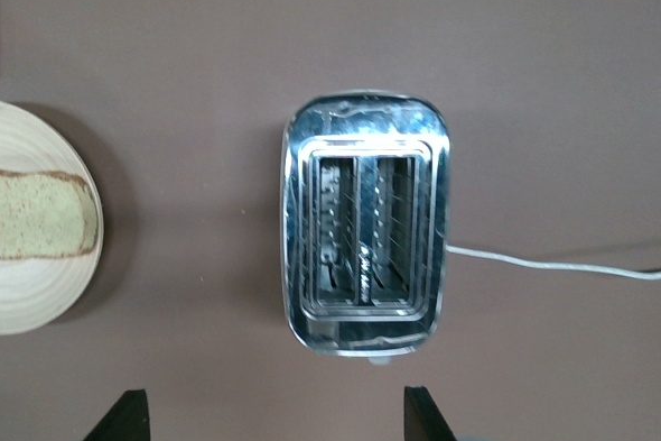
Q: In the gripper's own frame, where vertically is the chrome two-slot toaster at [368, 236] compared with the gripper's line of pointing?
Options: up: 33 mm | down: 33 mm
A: up: 33 mm
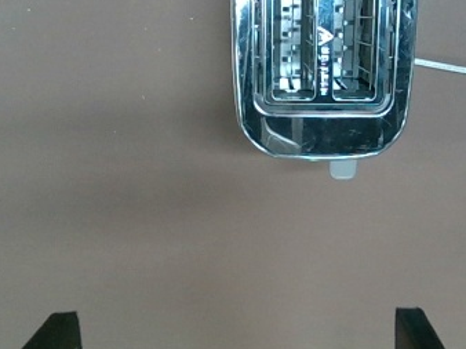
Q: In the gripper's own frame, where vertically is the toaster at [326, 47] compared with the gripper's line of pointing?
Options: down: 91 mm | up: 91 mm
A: up: 91 mm
